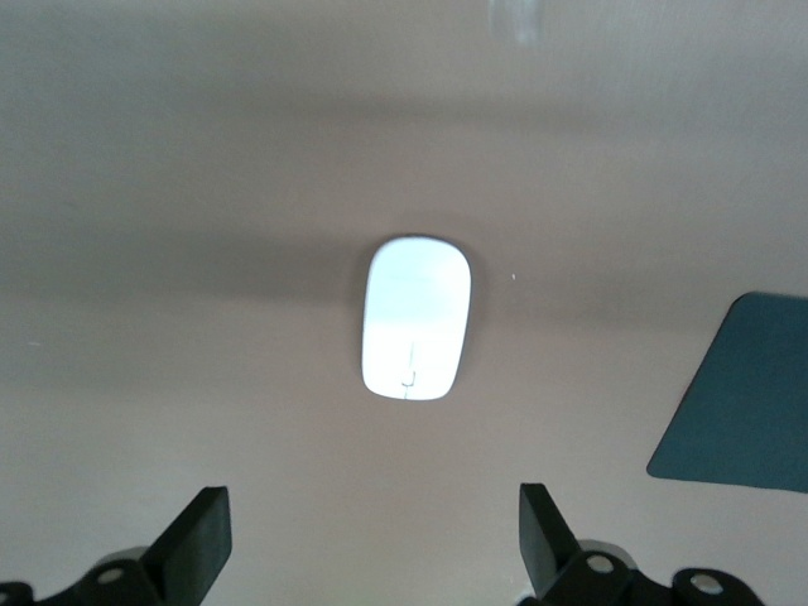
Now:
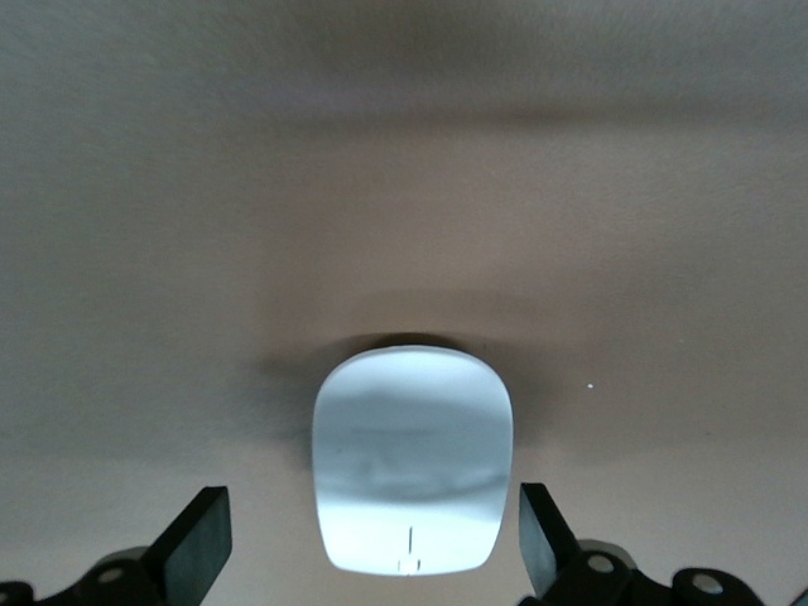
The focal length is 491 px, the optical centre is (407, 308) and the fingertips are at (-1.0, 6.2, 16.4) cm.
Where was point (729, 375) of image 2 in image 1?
[589, 278]
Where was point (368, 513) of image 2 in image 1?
[391, 329]
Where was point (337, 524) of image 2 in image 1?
[374, 338]
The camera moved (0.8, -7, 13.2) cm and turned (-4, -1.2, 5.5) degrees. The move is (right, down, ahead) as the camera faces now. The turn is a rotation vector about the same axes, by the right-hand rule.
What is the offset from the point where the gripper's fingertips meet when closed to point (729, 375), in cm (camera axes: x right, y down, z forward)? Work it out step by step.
In image 1: (589, 278)
Lens distortion: small
Corrected for the turn = (589, 278) rotated by (4, 1.2, -5.5) degrees = (597, 225)
Disparity in y = 225 - 375 = -150 px
Pixels from centre = 225 - 308 = -83 px
Depth = (focal length × move down - pixels from centre × move ahead) / disparity = (491 × (-7) - (-83) × 13.2) / (-150) = (-3437 - (-1095.6)) / (-150) = -2341.4 / (-150) = 15.6 cm
Right of the camera = (x - centre x) × depth / focal length = (729 - 407) × 15.6 / 491 = 10.2 cm
Down from the camera = (y - centre y) × depth / focal length = (375 - 308) × 15.6 / 491 = 2.1 cm
Offset = (right, down, depth) - fingertips = (10.2, 2.1, 15.6) - (-1.0, 6.2, 16.4) = (11.2, -4.1, -0.8) cm
Between the fingers? no
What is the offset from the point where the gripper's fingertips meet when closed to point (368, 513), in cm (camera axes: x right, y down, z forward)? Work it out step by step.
In image 1: (391, 329)
Lens distortion: small
Corrected for the turn = (391, 329) rotated by (4, 1.2, -5.5) degrees = (402, 296)
Disparity in y = 296 - 513 = -217 px
Pixels from centre = 296 - 308 = -12 px
Depth = (focal length × move down - pixels from centre × move ahead) / disparity = (491 × (-7) - (-12) × 13.2) / (-217) = (-3437 - (-158.4)) / (-217) = -3278.6 / (-217) = 15.1 cm
Right of the camera = (x - centre x) × depth / focal length = (368 - 407) × 15.1 / 491 = -1.2 cm
Down from the camera = (y - centre y) × depth / focal length = (513 - 308) × 15.1 / 491 = 6.3 cm
Offset = (right, down, depth) - fingertips = (-1.2, 6.3, 15.1) - (-1.0, 6.2, 16.4) = (-0.2, 0.1, -1.3) cm
Between the fingers? yes
